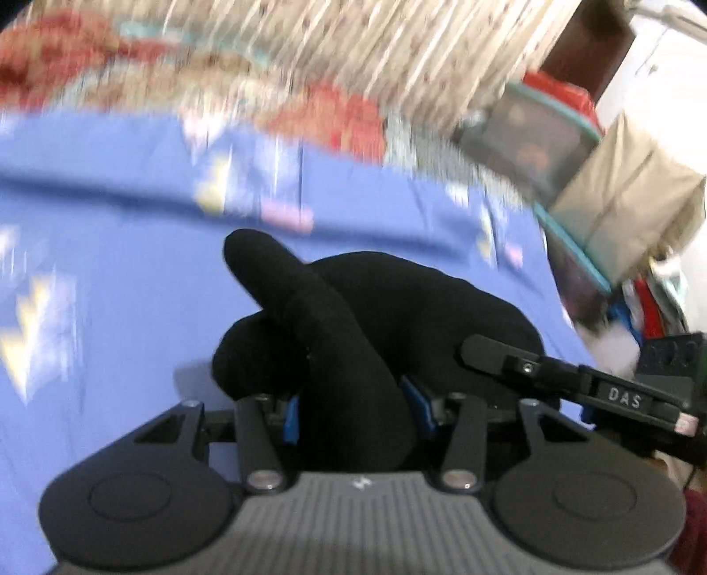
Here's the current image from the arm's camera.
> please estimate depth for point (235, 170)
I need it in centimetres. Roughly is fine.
About 45 cm.
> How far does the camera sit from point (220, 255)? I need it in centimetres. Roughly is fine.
About 39 cm.
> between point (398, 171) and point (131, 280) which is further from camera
Point (398, 171).
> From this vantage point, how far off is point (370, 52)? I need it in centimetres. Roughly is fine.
About 99 cm.
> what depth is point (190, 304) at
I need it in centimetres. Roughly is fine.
About 32 cm.
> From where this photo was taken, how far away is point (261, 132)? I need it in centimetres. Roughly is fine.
About 49 cm.
